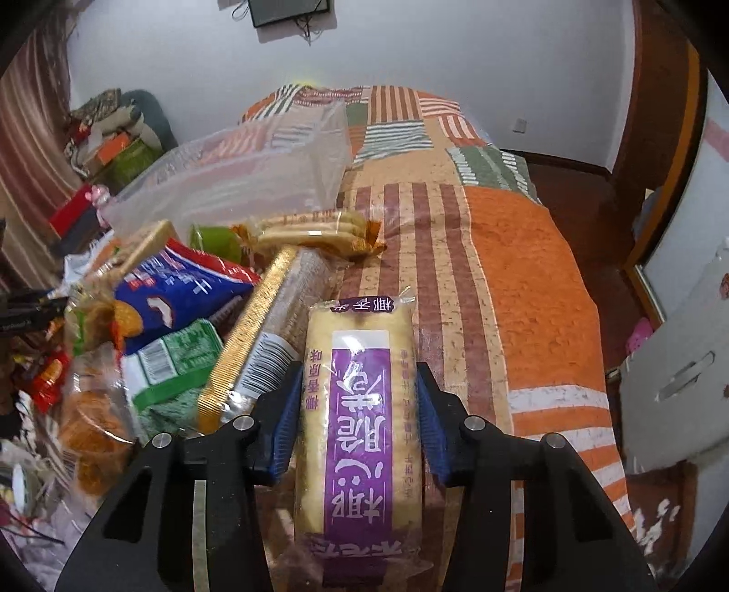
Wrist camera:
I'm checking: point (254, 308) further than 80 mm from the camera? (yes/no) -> yes
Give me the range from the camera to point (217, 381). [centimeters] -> Its depth is about 10.4 cm.
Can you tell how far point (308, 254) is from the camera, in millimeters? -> I'd estimate 164 mm.
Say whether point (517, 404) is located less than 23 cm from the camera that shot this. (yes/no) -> yes
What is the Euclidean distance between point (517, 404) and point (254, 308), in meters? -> It comes to 0.135 m.
